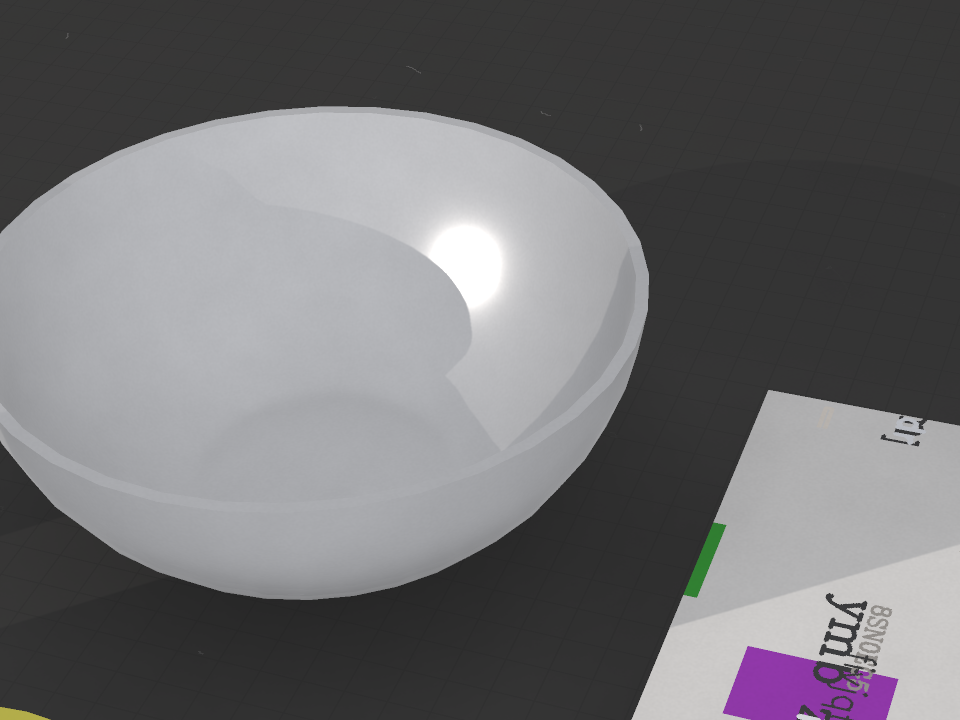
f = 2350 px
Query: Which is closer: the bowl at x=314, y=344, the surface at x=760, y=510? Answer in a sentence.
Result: Looking at the bowl at x=314, y=344 and the surface at x=760, y=510, the camera sits closer to the surface at x=760, y=510.
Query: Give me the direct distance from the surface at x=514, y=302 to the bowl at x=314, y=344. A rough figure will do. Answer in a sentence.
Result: From the surface at x=514, y=302 to the bowl at x=314, y=344 it is 5 centimeters.
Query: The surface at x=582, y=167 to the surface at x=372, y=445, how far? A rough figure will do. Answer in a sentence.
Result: As the crow flies, the surface at x=582, y=167 to the surface at x=372, y=445 is 14 centimeters.
